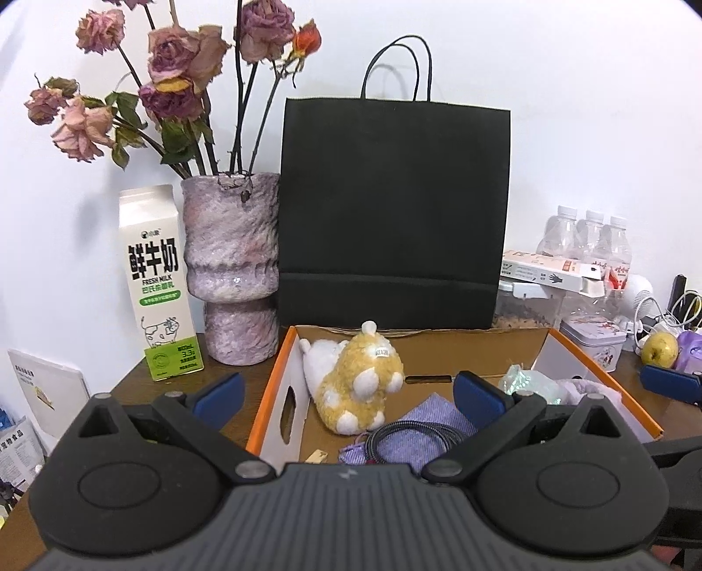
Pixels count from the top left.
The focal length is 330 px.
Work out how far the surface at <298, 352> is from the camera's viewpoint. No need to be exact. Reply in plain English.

The scene depth at the surface at <298, 352> is 34 centimeters.

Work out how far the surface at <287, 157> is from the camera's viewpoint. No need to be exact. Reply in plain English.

Looking through the camera, the surface at <287, 157> is about 33 centimeters away.

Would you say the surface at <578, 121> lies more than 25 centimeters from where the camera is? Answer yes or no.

yes

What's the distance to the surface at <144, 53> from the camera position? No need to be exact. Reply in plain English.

The picture puts the surface at <144, 53> at a depth of 36 centimeters.

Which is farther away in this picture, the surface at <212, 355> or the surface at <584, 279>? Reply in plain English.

Out of the surface at <212, 355> and the surface at <584, 279>, the one further from the camera is the surface at <212, 355>.

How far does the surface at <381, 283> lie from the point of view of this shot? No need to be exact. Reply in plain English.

The surface at <381, 283> sits 36 centimeters from the camera.

